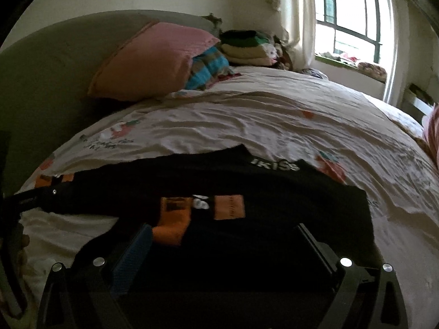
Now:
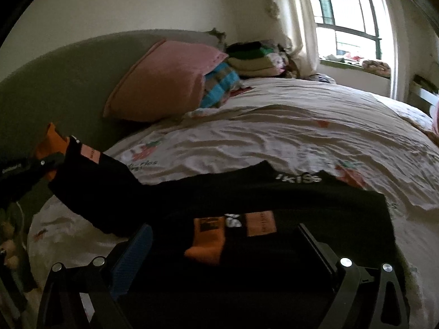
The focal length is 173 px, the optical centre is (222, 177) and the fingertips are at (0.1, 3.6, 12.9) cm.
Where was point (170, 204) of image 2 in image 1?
[140, 183]
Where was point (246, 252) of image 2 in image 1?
[210, 236]
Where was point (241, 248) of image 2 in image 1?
[205, 231]
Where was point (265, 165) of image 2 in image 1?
[241, 148]
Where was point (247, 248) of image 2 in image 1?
[212, 231]
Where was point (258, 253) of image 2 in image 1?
[222, 238]
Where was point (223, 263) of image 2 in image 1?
[185, 245]
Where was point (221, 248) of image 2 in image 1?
[184, 229]
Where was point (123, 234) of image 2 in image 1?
[91, 212]
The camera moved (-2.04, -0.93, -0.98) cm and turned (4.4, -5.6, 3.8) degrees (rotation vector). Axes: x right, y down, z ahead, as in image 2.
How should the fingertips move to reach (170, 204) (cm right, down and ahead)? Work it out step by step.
Same point in image 1: (140, 183)
Lens distortion: too large to triangulate
Depth ~ 30.8 cm
Right of the camera ~ -9.8 cm
Down from the camera ~ 5.2 cm
Offset = (right, down, depth) - fingertips = (-9.8, 5.2, 30.8) - (0.1, 3.6, 12.9) = (-9.9, 1.6, 17.9) cm
Between the fingers? no
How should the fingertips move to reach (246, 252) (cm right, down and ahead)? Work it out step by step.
Same point in image 1: (210, 236)
Lens distortion: too large to triangulate
Depth ~ 19.9 cm
Right of the camera ~ 2.9 cm
Down from the camera ~ 9.4 cm
Offset = (right, down, depth) - fingertips = (2.9, 9.4, 19.9) - (0.1, 3.6, 12.9) = (2.8, 5.8, 7.0) cm
Between the fingers? no
